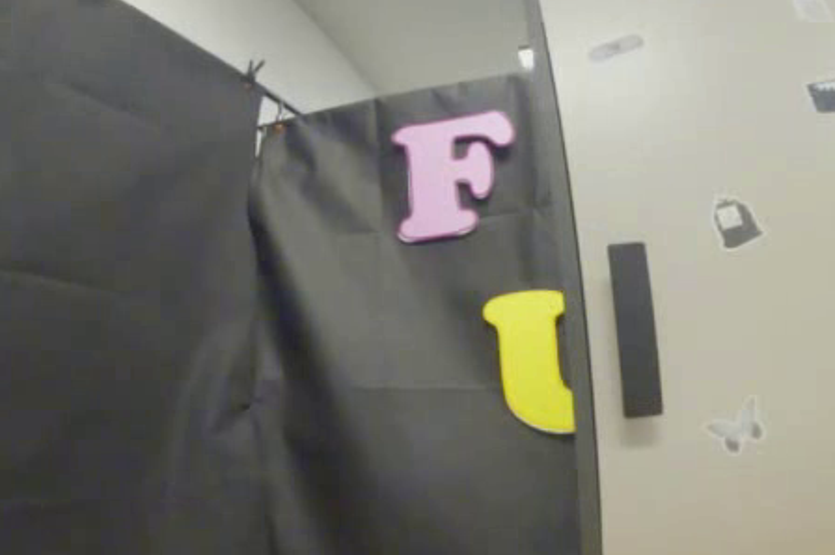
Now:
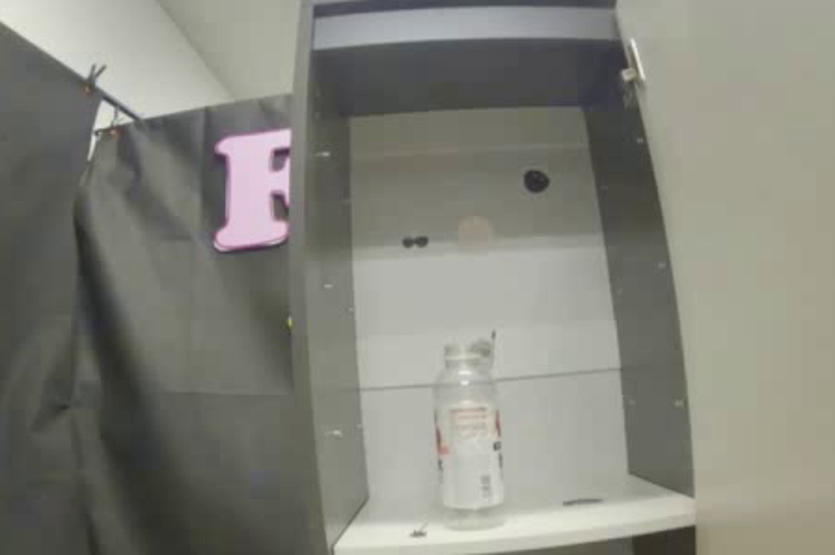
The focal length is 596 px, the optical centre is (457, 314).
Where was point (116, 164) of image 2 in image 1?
[287, 158]
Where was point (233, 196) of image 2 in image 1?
[416, 187]
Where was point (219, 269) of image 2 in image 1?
[405, 261]
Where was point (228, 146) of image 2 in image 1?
[406, 136]
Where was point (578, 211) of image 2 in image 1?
hidden
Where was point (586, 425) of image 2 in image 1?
hidden
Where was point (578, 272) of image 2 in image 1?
hidden
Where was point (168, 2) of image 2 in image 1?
[314, 2]
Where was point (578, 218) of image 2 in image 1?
hidden
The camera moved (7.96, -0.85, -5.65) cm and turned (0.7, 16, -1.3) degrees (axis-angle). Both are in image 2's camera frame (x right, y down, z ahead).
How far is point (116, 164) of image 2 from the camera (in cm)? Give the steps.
Match in image 1: (287, 158)
Lens distortion: too large to triangulate
Estimated depth: about 116.3 cm
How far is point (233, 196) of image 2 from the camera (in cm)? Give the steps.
Match in image 1: (416, 187)
Lens distortion: too large to triangulate
Estimated depth: about 120.4 cm
